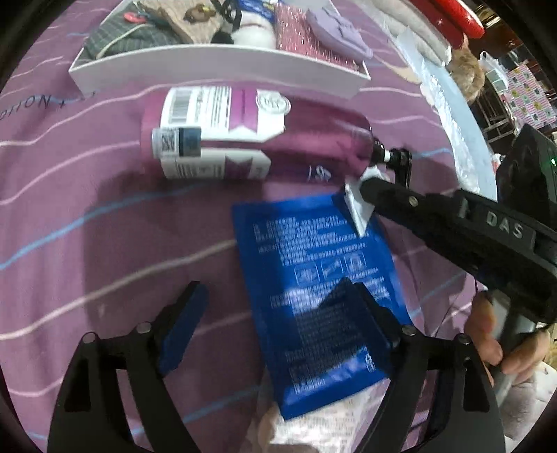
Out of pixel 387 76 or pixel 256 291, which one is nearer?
pixel 256 291

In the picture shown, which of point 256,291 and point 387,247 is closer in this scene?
point 256,291

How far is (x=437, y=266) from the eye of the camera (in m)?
0.157

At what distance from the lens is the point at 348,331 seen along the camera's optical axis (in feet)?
0.351

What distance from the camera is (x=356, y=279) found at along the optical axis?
4.74 inches

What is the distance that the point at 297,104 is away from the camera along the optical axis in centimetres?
10.0

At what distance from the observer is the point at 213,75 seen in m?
0.134

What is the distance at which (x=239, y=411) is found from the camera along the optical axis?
87 mm

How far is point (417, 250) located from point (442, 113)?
417 millimetres

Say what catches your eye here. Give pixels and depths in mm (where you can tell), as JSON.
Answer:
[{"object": "lilac fabric pouch", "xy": [339, 29]}, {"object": "magenta pump bottle", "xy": [251, 136], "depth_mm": 97}, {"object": "purple line-patterned mat", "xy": [87, 223]}]

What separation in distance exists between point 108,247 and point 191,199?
0.057 m

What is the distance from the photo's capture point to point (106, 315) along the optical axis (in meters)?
0.081

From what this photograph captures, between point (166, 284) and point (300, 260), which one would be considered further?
point (300, 260)

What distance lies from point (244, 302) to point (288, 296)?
0.023 m

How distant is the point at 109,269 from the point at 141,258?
2.2 cm

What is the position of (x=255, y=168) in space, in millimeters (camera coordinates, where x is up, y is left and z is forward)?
(33, 11, 112)

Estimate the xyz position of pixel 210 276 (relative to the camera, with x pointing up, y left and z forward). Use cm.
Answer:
(-2.4, 3.4, 10.6)

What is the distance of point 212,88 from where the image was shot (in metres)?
0.090
